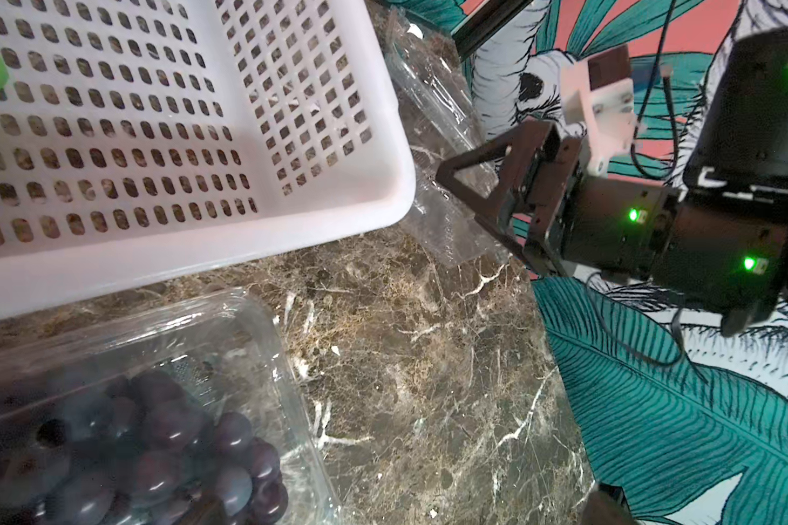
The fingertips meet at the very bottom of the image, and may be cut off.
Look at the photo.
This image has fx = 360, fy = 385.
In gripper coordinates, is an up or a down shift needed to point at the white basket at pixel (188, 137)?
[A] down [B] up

[B] up

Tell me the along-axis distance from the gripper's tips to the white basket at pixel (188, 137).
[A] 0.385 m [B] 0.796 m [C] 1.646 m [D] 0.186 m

[D] 0.186 m

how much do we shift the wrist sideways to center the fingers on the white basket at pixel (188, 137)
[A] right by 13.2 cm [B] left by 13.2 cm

[B] left by 13.2 cm

